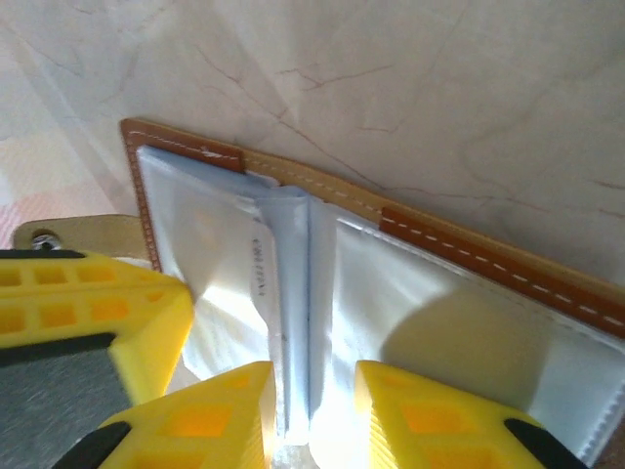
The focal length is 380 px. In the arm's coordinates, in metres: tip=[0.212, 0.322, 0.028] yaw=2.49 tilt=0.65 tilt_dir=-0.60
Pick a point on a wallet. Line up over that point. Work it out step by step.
Wallet: pixel (313, 274)
Going straight down, the gripper lands at: (329, 363)
Error right in the picture ≈ -0.006 m
Error up in the picture ≈ 0.024 m
Picture right, in the arm's axes = (cos(yaw), sin(yaw)) = (cos(2.49), sin(2.49)) = (-0.795, 0.606)
Picture up, in the arm's axes = (-sin(yaw), cos(yaw)) = (-0.606, -0.795)
Move = error right × picture right + error up × picture up = -0.006 × (-0.795, 0.606) + 0.024 × (-0.606, -0.795) = (-0.010, -0.023) m
Target = tip + move = (0.212, 0.322) + (-0.010, -0.023) = (0.202, 0.299) m
Distance to move = √((-0.010)² + (-0.023)²) = 0.025 m
Lined up to begin with (within 0.02 m)? 0.025 ≥ 0.02, so no
